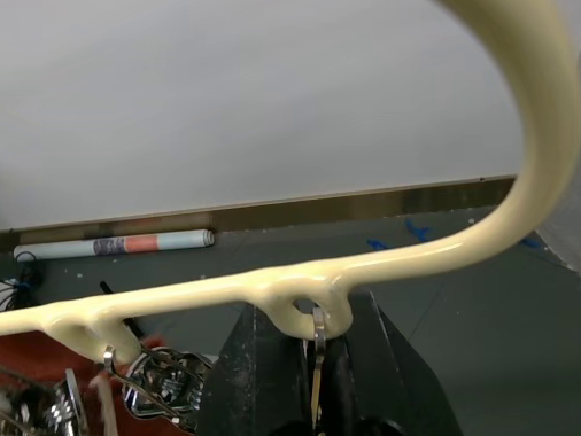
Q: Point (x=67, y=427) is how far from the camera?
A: 93 mm
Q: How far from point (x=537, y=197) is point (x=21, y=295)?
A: 1227 mm
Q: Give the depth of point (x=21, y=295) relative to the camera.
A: 1056 mm
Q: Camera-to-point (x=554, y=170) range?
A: 64 mm
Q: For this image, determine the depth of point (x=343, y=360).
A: 70 mm
